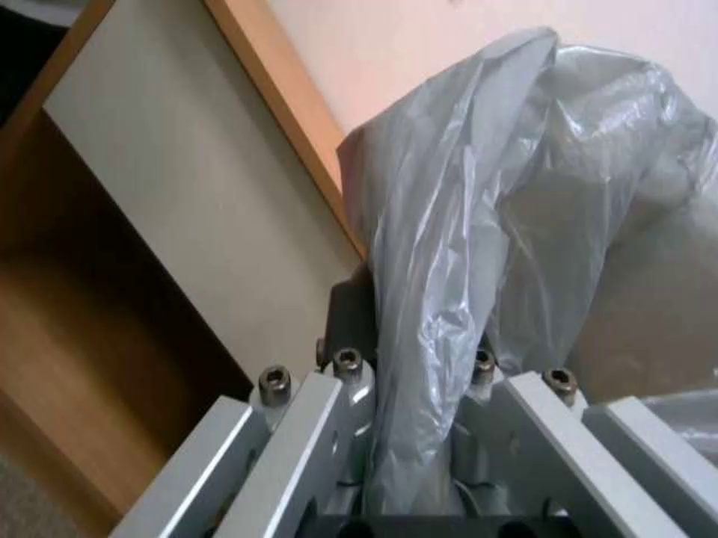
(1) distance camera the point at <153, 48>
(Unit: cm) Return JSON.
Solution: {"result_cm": 27.2}
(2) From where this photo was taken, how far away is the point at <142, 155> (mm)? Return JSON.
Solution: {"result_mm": 291}
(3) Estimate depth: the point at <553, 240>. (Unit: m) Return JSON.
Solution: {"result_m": 0.135}
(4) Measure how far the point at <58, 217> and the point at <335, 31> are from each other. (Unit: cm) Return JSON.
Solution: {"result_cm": 43.1}
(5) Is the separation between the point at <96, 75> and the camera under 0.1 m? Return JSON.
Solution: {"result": false}
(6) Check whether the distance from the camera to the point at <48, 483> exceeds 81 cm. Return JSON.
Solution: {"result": false}
